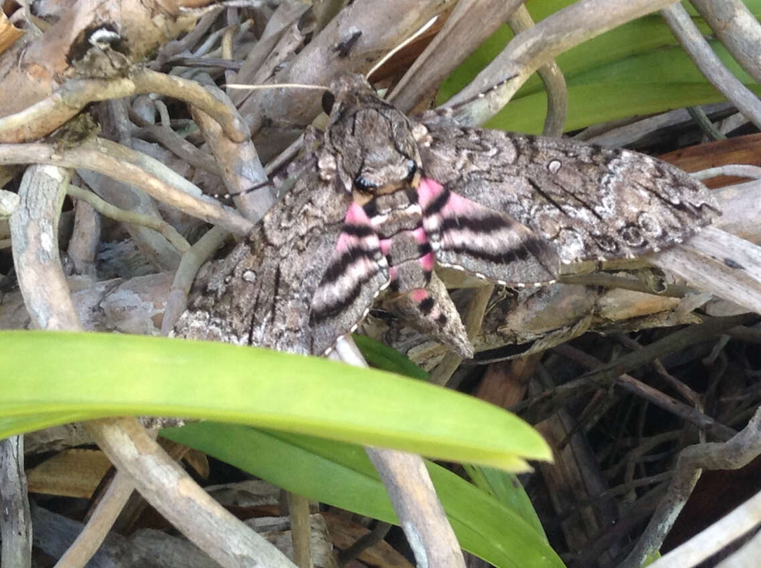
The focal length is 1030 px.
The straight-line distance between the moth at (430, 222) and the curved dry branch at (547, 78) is 39 millimeters.
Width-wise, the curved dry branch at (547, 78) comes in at 4 millimeters.
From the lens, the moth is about 211 millimeters away.
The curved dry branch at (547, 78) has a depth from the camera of 214 millimeters.
